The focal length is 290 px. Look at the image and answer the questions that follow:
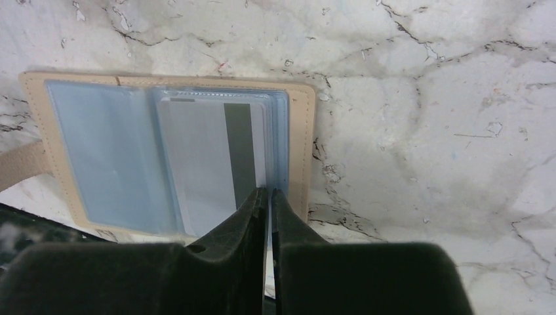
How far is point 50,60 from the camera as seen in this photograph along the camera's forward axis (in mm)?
151

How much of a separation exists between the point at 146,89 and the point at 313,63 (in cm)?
8.6

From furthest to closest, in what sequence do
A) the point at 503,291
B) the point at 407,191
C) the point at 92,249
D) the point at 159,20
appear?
the point at 503,291 → the point at 407,191 → the point at 159,20 → the point at 92,249

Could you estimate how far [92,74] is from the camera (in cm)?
15.1

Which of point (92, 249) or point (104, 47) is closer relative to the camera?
point (92, 249)

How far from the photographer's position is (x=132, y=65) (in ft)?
0.478

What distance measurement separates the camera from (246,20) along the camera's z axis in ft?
0.424

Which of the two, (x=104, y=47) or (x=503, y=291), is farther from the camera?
(x=503, y=291)

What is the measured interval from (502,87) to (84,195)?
23.9 cm

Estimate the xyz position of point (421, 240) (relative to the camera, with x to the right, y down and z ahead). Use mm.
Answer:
(84, 48, 168)

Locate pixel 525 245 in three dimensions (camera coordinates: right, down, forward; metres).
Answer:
(0.140, 0.049, 0.160)

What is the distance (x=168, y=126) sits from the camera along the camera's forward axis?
0.491 ft

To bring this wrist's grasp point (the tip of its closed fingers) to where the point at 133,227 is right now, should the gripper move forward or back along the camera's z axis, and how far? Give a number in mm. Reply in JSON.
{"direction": "forward", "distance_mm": 36}

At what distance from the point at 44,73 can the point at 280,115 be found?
0.131 meters

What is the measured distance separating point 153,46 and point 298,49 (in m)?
0.072

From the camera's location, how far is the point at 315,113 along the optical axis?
0.139 metres

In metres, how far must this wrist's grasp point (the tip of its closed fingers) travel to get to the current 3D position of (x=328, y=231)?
0.050

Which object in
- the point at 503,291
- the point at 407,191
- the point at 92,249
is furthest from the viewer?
the point at 503,291

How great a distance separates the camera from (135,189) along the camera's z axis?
0.171 meters

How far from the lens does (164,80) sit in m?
0.147

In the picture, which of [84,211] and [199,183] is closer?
[199,183]

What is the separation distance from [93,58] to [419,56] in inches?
6.34

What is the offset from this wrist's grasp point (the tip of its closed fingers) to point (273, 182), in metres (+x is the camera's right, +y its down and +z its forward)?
(0.002, -0.006, 0.007)

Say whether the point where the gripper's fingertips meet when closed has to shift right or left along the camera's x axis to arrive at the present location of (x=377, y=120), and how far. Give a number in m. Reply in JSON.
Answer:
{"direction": "right", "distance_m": 0.054}

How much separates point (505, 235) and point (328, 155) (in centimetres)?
11.2

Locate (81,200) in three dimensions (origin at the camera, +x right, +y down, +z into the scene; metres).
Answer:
(-0.129, 0.027, 0.183)

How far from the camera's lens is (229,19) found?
0.130 metres
